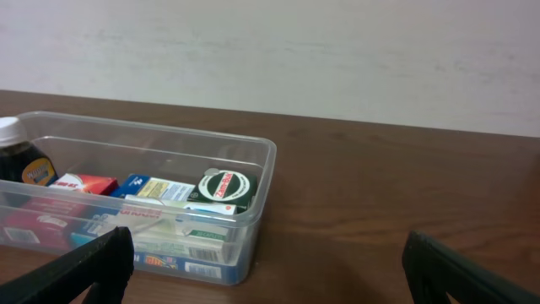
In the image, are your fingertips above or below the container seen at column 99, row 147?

Below.

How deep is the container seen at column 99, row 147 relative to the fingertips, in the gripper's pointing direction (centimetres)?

25.0

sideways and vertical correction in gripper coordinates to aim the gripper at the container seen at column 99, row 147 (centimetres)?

22.0 left and 7.2 down

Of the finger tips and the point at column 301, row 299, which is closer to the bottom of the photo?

The point at column 301, row 299.

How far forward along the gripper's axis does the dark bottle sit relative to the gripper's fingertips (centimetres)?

18.3

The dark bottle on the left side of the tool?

Yes.

